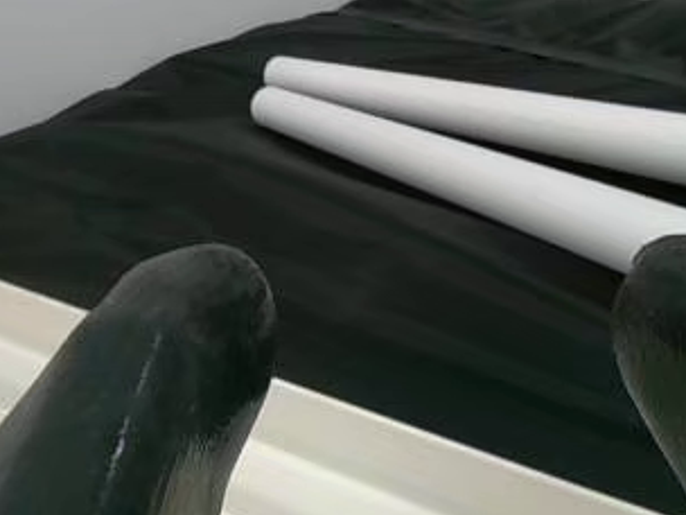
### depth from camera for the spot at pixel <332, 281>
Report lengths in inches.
About 14.6 inches from the camera.

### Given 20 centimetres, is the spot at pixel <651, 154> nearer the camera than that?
no

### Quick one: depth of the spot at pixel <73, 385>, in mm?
The spot at pixel <73, 385> sits about 71 millimetres away.

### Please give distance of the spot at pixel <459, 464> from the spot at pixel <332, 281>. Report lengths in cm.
12.9 centimetres

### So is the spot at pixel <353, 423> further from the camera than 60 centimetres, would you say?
no

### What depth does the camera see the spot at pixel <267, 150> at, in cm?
About 46.9 centimetres.

